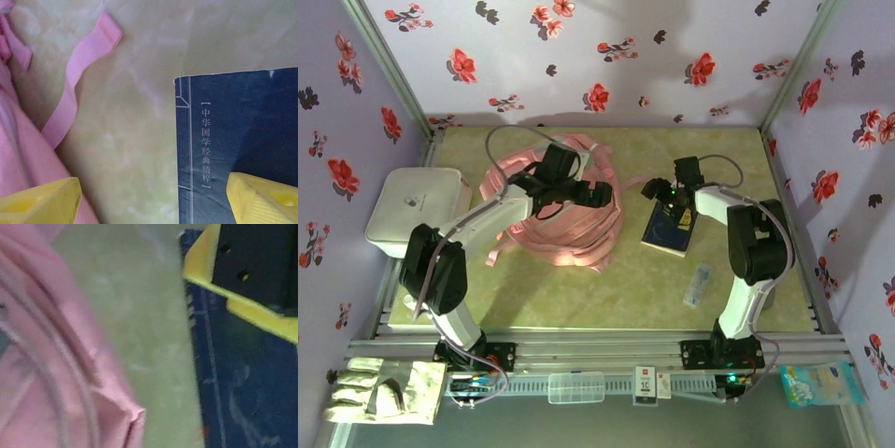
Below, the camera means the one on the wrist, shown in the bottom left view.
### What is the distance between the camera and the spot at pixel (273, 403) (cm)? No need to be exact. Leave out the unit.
33

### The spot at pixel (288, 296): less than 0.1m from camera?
No

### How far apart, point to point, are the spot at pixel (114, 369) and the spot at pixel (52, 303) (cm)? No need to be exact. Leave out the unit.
4

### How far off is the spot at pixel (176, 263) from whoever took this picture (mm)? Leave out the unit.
330

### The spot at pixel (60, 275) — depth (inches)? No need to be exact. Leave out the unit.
8

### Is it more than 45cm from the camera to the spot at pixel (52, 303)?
No

